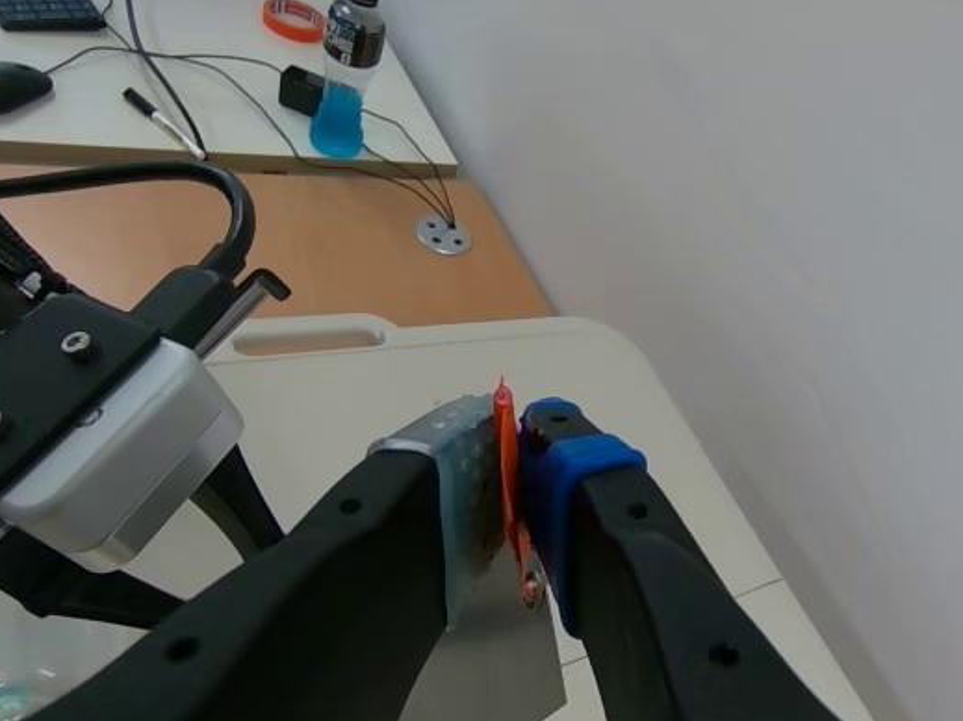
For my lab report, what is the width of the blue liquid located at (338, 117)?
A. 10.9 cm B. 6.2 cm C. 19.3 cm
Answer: B.
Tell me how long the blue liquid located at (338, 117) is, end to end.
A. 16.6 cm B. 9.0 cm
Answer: B.
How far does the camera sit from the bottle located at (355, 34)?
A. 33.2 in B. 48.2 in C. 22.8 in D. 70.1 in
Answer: A.
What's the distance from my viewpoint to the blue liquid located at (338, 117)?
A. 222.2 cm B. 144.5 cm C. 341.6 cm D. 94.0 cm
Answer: D.
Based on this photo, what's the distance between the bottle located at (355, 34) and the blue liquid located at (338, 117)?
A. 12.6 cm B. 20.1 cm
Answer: A.
